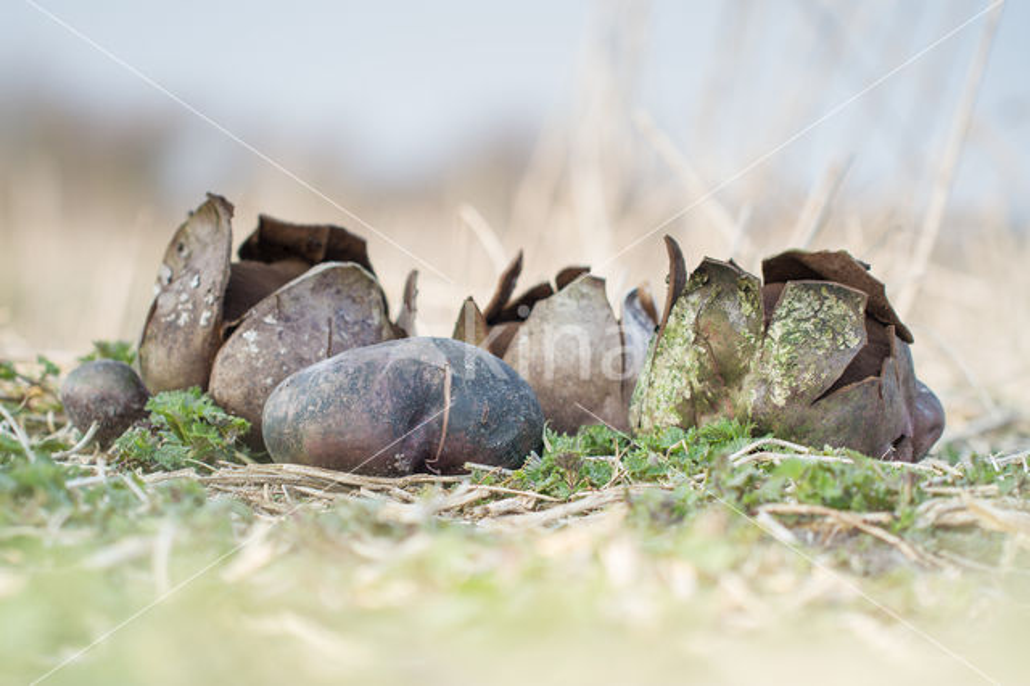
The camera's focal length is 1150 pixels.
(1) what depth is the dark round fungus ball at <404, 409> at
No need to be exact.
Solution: 14 inches
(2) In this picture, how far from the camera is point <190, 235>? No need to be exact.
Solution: 17 inches
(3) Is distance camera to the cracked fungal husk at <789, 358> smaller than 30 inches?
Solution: yes
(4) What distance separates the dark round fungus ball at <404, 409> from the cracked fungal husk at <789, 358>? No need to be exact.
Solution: 5 inches
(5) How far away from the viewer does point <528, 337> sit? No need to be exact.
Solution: 17 inches
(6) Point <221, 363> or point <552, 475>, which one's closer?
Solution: point <552, 475>
